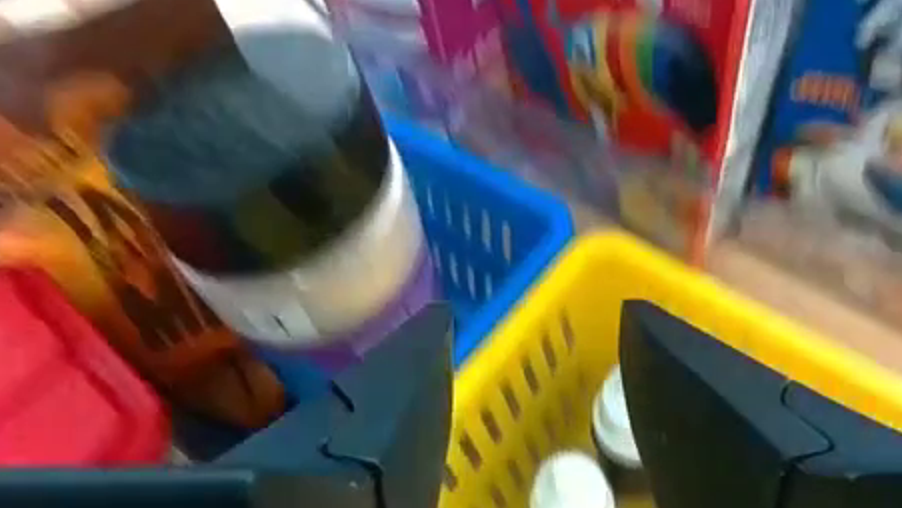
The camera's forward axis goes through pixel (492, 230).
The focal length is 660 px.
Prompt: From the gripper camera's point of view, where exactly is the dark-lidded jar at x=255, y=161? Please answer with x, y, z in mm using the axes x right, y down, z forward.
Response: -35, -9, 97

